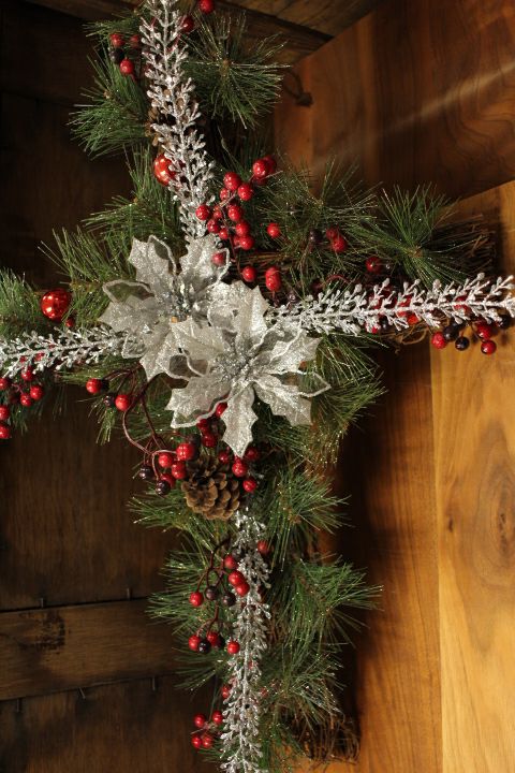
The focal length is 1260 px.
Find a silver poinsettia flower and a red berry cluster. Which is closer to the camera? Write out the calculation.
Silver poinsettia flower: pixel (243, 366), depth ≈ 96.0 cm
Red berry cluster: pixel (218, 595), depth ≈ 105.6 cm
Compare the depths: 96.0 < 105.6
Answer: silver poinsettia flower
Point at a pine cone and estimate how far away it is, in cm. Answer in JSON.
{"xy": [211, 491], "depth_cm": 101.4}
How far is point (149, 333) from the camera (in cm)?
98.0
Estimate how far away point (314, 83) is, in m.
1.309
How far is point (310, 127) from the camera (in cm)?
132.0
